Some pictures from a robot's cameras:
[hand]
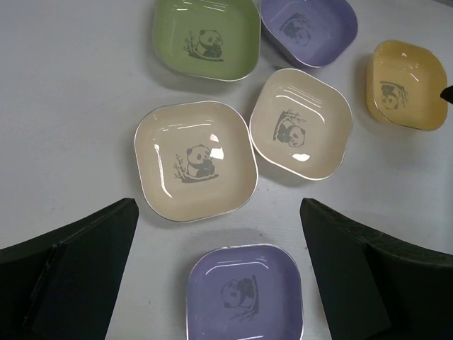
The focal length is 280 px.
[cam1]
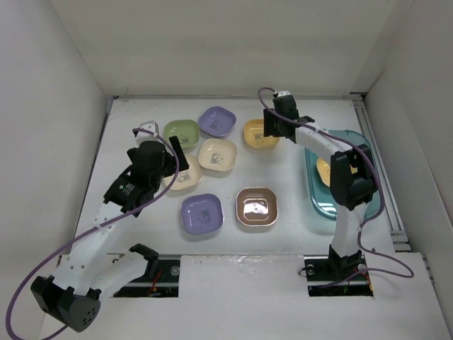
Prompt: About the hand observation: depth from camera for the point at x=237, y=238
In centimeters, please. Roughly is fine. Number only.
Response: 37

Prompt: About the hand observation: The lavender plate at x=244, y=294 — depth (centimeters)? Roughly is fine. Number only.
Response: 36

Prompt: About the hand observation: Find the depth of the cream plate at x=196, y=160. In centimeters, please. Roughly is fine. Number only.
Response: 37

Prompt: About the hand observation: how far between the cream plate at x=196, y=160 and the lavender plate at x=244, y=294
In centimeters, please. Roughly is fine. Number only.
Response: 18

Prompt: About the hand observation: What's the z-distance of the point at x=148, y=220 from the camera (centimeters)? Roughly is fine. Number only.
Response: 34

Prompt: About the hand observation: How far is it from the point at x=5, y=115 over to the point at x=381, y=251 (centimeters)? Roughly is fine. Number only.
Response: 41

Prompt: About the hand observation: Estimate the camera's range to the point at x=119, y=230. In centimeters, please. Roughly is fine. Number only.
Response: 13

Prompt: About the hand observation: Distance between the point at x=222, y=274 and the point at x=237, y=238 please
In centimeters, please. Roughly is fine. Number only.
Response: 5

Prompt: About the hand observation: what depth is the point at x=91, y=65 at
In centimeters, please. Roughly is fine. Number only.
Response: 36

